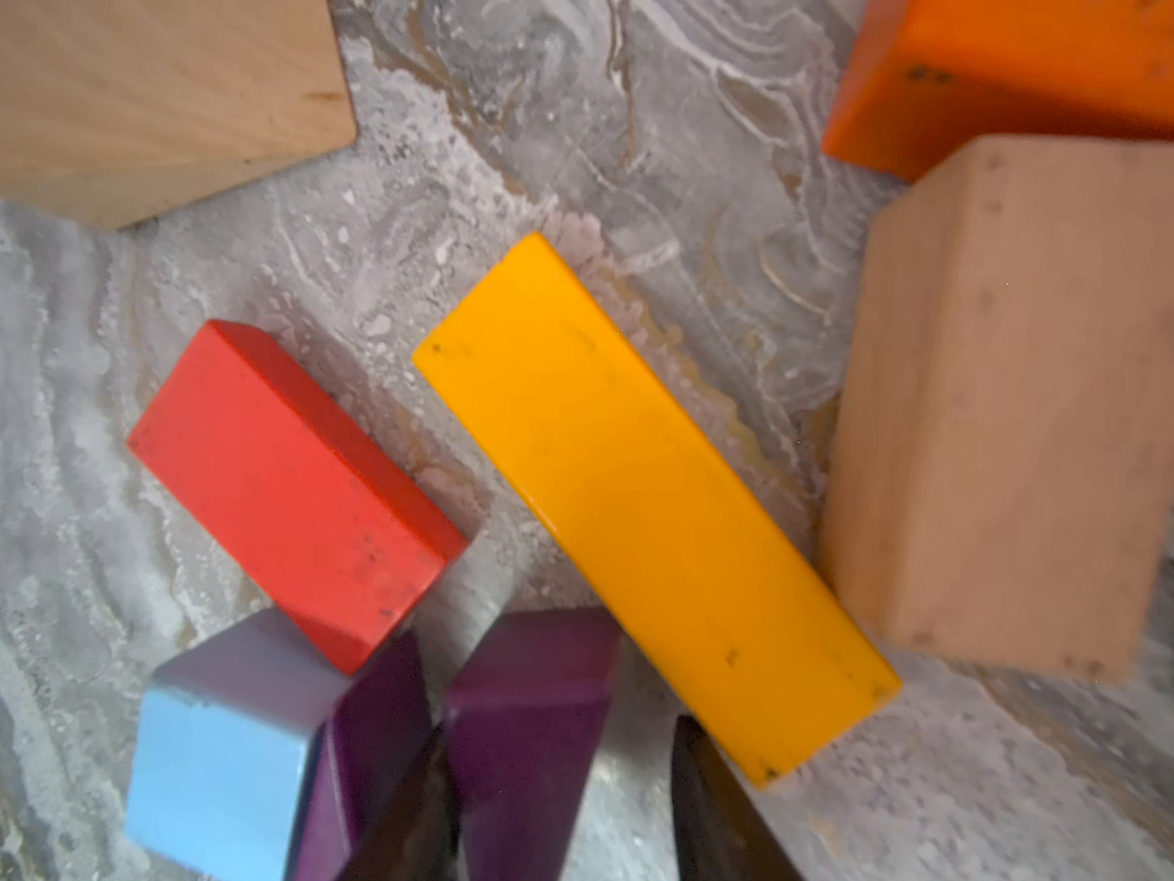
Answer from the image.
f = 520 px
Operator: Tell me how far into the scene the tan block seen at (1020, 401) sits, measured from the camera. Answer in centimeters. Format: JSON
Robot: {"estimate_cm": 6.2}
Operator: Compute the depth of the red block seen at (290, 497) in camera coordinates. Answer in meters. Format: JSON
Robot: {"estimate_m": 0.094}
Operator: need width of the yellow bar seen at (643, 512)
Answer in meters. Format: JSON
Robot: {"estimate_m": 0.029}
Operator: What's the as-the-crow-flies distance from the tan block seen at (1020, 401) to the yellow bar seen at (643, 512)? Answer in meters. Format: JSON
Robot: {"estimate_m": 0.049}
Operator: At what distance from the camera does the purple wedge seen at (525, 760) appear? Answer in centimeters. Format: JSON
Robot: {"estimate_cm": 7.4}
